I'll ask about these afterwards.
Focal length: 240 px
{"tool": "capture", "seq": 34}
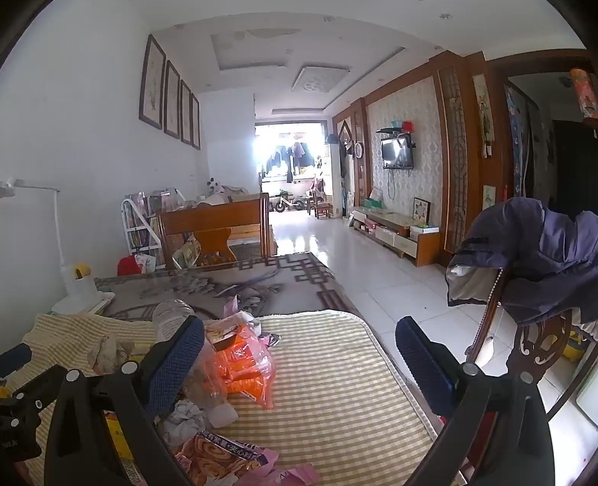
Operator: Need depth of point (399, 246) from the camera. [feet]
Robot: The distance between the camera and point (399, 246) comes out to 8.8 feet.
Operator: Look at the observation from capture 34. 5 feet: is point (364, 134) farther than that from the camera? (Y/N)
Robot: Y
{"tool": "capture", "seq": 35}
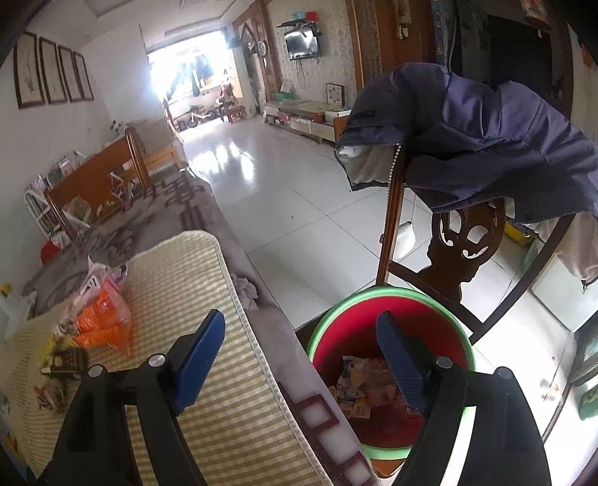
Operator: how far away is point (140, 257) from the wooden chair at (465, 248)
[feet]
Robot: A straight line from the wooden chair at (465, 248) to point (140, 257) would be 2.1 feet long.
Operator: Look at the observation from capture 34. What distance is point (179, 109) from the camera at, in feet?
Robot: Point (179, 109) is at a depth of 6.3 feet.
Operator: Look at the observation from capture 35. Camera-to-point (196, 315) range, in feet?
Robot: Point (196, 315) has a depth from the camera of 0.9 feet.
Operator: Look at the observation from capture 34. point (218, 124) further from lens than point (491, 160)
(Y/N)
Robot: Y
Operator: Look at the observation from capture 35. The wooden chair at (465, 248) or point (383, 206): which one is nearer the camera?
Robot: Of the wooden chair at (465, 248) and point (383, 206), nearest the camera position is the wooden chair at (465, 248).
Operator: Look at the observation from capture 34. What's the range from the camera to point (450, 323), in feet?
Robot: Point (450, 323) sits 4.6 feet from the camera.
